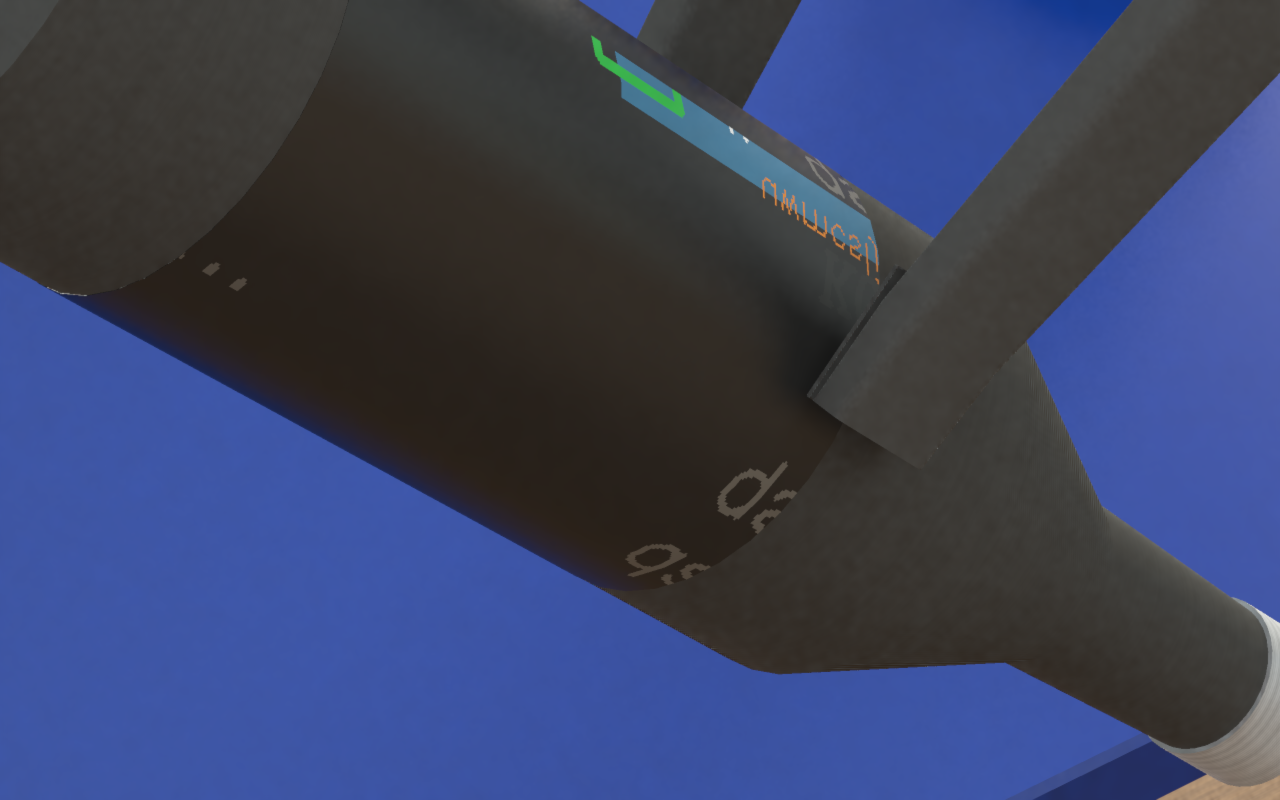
pixel (650, 357) vs pixel (1133, 674) closest	pixel (650, 357)
pixel (3, 291) vs the bottle at (590, 335) closest	the bottle at (590, 335)
pixel (538, 172) vs pixel (1131, 710) closest	pixel (538, 172)
pixel (433, 78) vs pixel (1041, 532) closest	pixel (433, 78)
the bottle at (590, 335) → pixel (1131, 710) length	6.5 inches
est. distance pixel (650, 357) to pixel (538, 172)	1.4 inches
